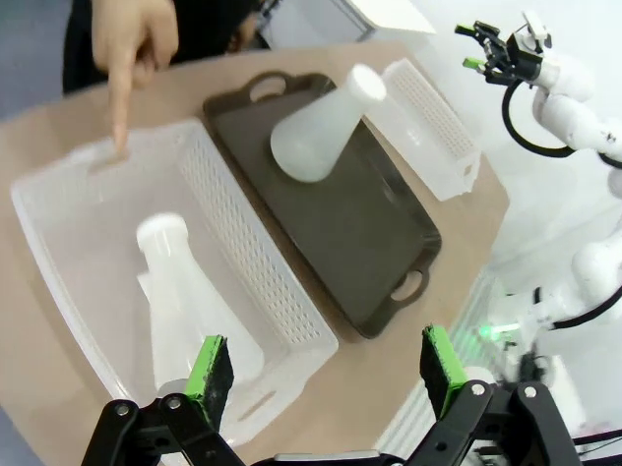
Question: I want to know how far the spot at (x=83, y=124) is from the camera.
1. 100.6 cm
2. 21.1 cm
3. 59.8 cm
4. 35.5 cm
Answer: 4

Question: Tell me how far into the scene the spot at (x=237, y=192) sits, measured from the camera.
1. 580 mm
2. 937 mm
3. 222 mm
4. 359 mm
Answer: 4

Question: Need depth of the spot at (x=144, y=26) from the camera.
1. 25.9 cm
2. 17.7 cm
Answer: 1

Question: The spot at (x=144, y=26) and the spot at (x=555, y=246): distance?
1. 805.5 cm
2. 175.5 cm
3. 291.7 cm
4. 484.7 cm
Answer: 2

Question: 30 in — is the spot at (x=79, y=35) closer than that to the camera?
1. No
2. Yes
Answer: 2

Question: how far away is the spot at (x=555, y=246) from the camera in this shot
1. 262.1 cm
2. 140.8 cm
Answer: 2

